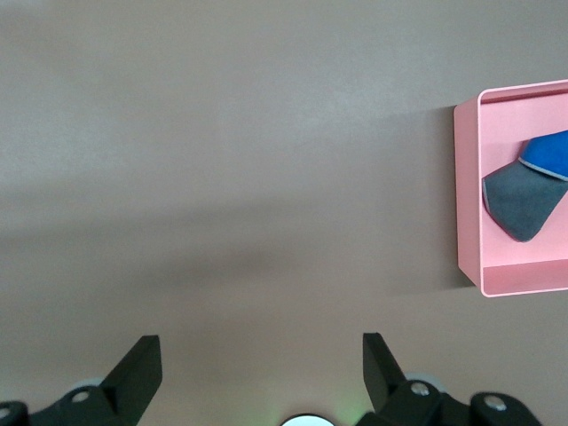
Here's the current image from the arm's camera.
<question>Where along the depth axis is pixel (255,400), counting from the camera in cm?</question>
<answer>71.2</answer>
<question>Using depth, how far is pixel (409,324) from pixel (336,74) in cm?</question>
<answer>48.6</answer>
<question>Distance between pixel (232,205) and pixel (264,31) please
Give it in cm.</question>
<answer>30.5</answer>
